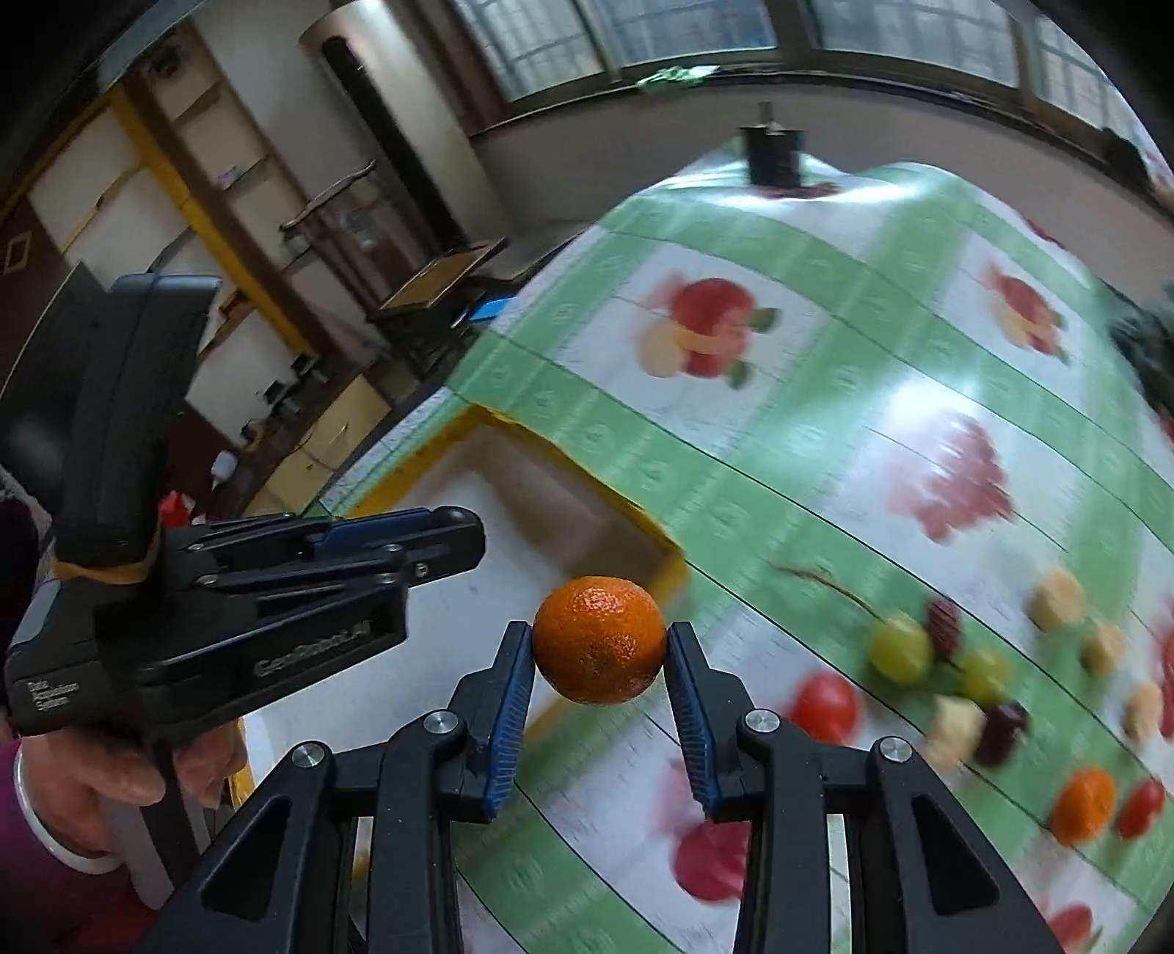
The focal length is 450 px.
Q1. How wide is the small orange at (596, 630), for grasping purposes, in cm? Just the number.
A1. 3.4

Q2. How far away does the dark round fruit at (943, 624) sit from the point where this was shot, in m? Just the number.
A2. 0.142

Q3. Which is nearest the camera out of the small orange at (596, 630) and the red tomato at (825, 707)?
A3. small orange

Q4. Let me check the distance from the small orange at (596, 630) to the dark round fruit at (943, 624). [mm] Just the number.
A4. 150

